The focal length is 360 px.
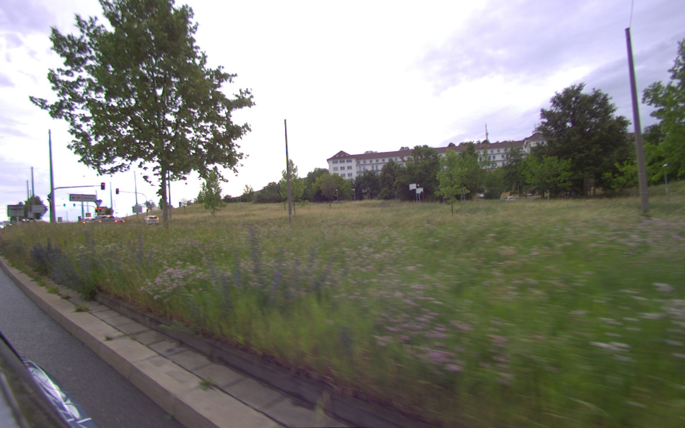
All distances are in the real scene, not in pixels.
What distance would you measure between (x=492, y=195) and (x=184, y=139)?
66928 millimetres

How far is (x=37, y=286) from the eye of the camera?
7.34 meters

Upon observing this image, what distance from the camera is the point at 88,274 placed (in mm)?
6887

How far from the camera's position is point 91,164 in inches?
446

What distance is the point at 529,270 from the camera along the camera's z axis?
4.05 m

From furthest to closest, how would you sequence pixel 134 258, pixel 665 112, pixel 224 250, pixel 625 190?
1. pixel 625 190
2. pixel 665 112
3. pixel 224 250
4. pixel 134 258

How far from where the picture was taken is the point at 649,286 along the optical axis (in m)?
2.86

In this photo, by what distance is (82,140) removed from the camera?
14047 mm

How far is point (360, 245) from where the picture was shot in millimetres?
6808

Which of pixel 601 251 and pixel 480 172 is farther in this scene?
pixel 480 172

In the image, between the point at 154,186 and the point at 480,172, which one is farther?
the point at 480,172

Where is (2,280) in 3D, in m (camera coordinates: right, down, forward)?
(-8.68, 1.71, 9.23)

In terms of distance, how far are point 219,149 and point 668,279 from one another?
14.1 meters

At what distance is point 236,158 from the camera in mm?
16603

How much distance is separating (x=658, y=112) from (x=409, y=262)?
954 inches

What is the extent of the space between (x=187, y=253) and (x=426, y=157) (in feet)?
221

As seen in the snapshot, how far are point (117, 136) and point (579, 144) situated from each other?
48958 mm

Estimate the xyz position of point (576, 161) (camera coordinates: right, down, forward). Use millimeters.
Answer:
(29283, -6193, 43655)

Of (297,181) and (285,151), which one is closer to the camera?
(285,151)

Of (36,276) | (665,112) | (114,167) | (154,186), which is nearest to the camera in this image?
(36,276)

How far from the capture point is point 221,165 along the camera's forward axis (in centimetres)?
1427

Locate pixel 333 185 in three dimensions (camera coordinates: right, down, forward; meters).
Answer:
(-0.79, -4.81, 64.94)

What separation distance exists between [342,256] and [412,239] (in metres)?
1.31
